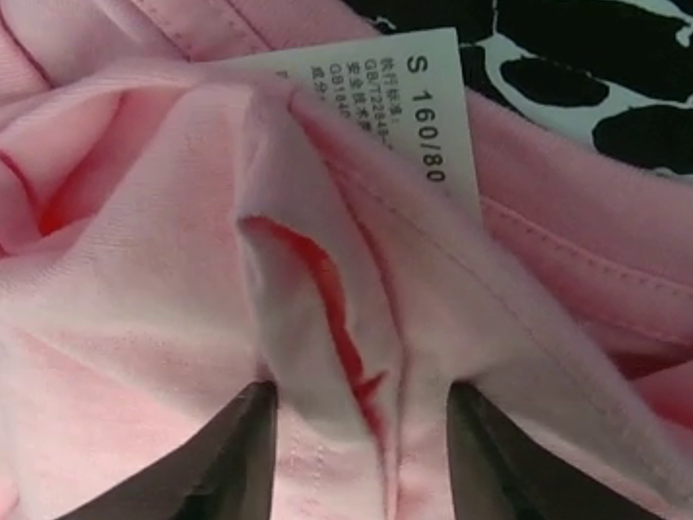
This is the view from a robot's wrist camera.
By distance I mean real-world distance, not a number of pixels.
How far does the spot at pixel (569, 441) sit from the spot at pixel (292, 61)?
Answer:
About 7.9 cm.
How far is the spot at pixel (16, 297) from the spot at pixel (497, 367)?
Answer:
About 8.5 cm.
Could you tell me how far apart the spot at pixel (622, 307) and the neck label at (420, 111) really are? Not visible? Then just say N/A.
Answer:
About 4.3 cm.
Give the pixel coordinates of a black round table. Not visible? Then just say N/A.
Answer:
N/A
